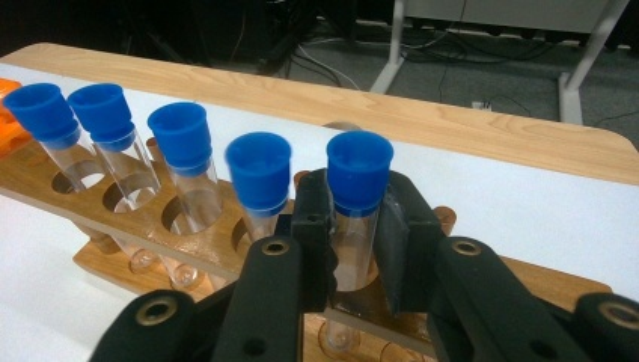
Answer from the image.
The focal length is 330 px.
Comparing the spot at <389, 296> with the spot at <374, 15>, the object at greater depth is the spot at <374, 15>.
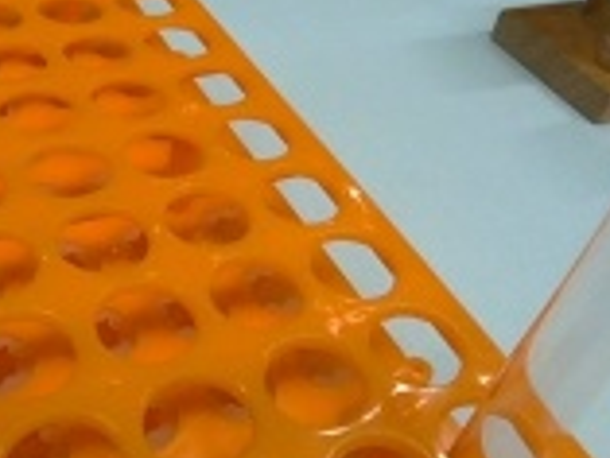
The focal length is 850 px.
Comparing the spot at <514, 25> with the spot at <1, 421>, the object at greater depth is the spot at <514, 25>.
